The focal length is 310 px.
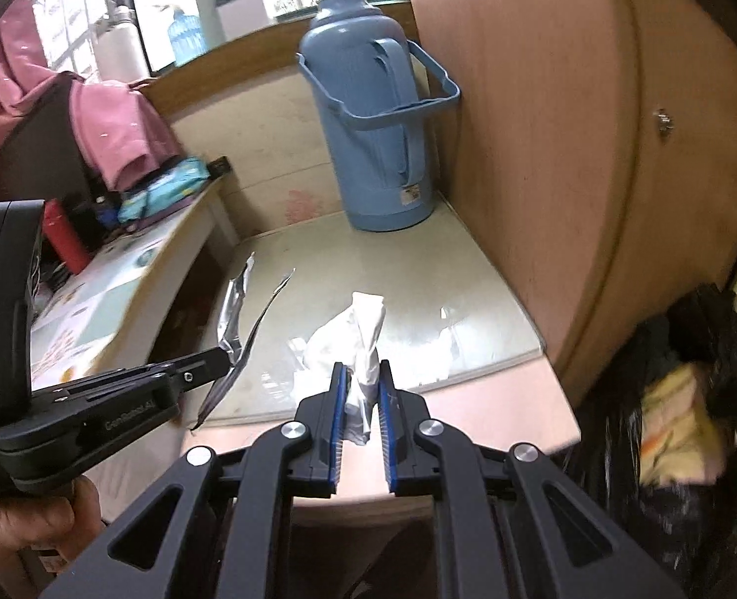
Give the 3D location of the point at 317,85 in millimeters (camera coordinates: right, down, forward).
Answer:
(-59, -253, 291)

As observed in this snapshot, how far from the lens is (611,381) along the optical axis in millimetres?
279

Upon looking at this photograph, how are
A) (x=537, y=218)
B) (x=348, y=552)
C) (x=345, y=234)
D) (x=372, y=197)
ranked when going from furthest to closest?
(x=348, y=552) > (x=345, y=234) > (x=372, y=197) > (x=537, y=218)

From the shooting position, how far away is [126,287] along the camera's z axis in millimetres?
253

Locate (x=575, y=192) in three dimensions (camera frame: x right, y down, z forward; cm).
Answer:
(14.8, -7.6, 17.1)

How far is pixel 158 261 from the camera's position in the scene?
0.947ft

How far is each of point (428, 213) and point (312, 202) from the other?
0.797 feet

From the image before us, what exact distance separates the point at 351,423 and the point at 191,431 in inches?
10.87

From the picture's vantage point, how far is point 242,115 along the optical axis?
0.440m

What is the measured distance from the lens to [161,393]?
96 mm

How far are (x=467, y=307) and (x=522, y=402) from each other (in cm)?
12.5

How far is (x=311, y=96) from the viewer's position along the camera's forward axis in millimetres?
439

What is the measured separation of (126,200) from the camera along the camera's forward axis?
0.387 metres

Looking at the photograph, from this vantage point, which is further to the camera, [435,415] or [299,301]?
[299,301]

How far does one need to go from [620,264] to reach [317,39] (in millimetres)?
411

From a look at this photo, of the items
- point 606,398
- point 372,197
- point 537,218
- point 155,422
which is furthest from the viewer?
point 372,197

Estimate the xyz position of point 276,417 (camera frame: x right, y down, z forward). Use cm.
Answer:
(-9.1, 11.8, 27.7)

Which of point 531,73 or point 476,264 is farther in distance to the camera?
point 476,264

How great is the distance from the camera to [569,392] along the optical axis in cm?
32.3

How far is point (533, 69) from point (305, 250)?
1.332 ft

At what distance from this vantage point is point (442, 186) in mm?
512

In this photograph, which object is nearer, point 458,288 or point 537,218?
point 537,218
